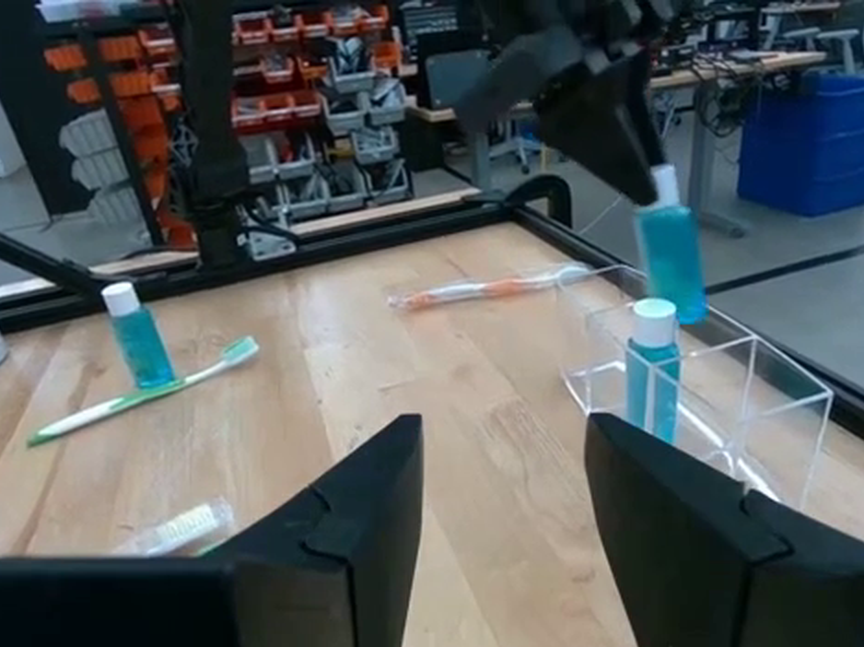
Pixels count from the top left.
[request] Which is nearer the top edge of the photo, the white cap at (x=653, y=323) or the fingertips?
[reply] The white cap at (x=653, y=323) is closer to the top edge than the fingertips.
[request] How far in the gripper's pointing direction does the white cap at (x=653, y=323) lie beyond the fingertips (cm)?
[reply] Still 21.4 cm.
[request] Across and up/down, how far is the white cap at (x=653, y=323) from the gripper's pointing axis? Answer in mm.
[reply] It's 103 mm to the right and 54 mm down in the gripper's frame.
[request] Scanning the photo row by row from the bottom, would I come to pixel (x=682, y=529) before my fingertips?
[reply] Yes.
